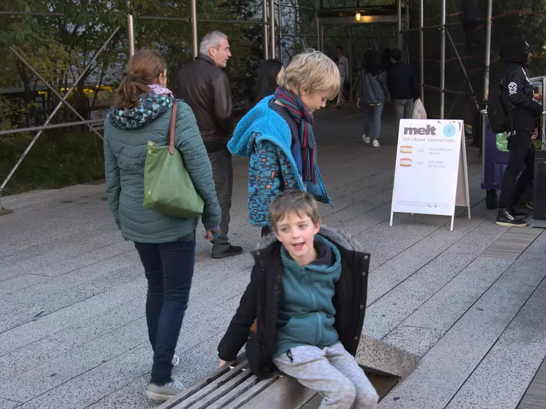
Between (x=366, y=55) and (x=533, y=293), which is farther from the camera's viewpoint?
(x=366, y=55)

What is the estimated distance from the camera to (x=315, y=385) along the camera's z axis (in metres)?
3.21

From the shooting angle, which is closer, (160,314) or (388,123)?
(160,314)

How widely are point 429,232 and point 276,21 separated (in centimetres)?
1436

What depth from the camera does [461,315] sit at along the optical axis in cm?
539

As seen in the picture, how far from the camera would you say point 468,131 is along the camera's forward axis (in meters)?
16.1

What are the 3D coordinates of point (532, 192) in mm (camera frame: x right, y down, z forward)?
(2700, -128, 8618)

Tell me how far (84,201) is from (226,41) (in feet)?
12.3

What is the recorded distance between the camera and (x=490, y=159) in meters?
8.78

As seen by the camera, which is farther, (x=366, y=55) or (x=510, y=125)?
(x=366, y=55)

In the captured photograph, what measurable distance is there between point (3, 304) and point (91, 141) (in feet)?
24.8

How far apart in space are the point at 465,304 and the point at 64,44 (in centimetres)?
828

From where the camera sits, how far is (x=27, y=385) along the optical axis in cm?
447

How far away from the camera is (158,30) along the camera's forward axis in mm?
13111

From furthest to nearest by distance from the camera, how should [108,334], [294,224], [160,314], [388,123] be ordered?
[388,123]
[108,334]
[160,314]
[294,224]

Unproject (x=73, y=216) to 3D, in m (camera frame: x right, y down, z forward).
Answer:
(-2.06, 0.12, 8.88)

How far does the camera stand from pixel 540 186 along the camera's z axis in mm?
7820

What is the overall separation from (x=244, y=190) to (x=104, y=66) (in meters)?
3.32

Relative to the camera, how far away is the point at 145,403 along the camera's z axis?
417 centimetres

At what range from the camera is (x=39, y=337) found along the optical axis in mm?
5200

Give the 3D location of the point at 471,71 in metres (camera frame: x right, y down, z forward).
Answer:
(3.33, -2.23, 14.02)

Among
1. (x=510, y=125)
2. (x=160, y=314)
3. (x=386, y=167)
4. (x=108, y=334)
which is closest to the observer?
(x=160, y=314)

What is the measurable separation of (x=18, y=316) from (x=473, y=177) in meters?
6.94
